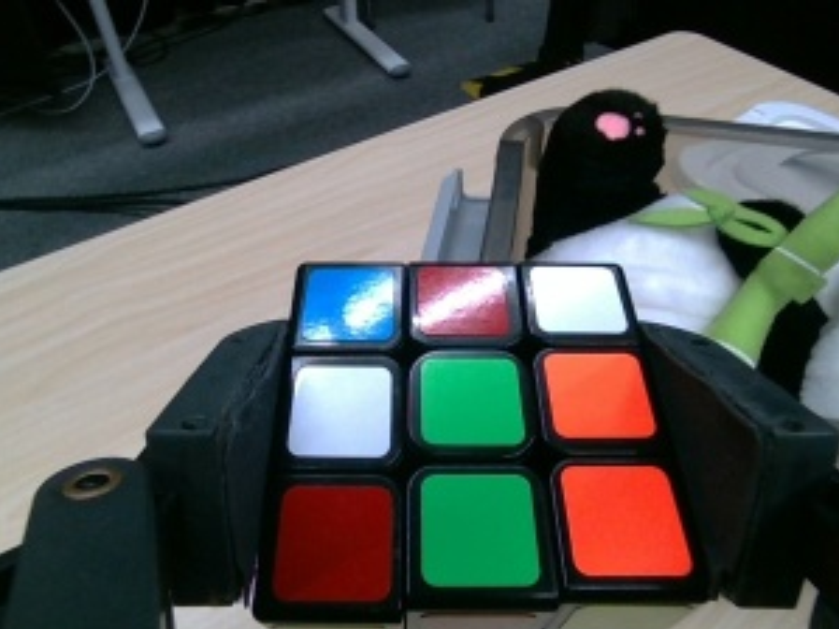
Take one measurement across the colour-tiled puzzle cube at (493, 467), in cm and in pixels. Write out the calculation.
Actual size ~ 5.6 cm
Opposite edges: (273, 467), (677, 467)
Size in the image = 677 - 273 = 404 px
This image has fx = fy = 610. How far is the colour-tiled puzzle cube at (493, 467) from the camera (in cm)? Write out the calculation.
Depth = focal length * actual size / size in the image = 610 * 5.6 / 404 = 8.5 cm
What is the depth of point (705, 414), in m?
0.078
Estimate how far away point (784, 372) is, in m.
0.222
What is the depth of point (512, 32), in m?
2.081
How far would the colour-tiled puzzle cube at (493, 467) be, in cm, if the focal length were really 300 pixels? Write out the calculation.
Depth = focal length * actual size / size in the image = 300 * 5.6 / 404 = 4.2 cm
